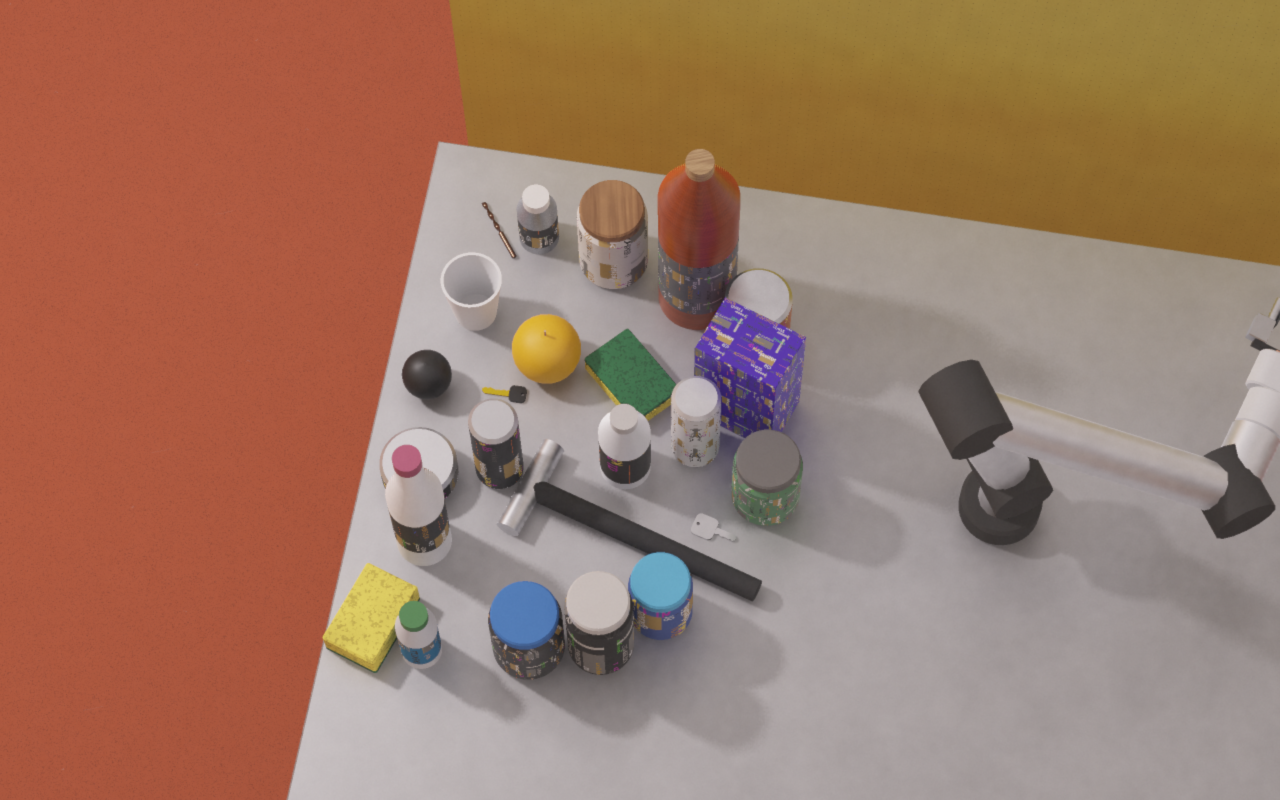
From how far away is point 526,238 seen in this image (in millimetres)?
3155

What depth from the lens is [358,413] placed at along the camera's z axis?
385.7cm

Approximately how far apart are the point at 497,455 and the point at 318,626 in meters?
0.84

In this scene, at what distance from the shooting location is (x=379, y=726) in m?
2.96

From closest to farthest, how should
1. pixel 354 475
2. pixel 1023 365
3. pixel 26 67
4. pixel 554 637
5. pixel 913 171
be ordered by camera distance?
pixel 554 637
pixel 1023 365
pixel 913 171
pixel 354 475
pixel 26 67

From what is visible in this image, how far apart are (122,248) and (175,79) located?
11.13 inches

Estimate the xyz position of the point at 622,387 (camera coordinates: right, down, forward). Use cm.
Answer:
(-1.9, -1.4, 308.4)

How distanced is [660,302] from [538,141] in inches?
17.40

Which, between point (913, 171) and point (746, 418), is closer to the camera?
point (746, 418)

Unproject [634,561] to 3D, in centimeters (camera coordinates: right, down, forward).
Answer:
(-0.6, 17.5, 302.9)

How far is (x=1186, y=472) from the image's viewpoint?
9.217ft

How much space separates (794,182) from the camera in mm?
3482

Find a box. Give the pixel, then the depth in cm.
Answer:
(751, 368), 293.6 cm

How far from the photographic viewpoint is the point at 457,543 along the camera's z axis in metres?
3.04

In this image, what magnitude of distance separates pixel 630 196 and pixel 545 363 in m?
0.21

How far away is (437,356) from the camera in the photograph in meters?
3.08

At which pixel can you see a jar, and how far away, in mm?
(766,477), 2954 mm

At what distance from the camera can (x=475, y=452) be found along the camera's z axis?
9.817 feet
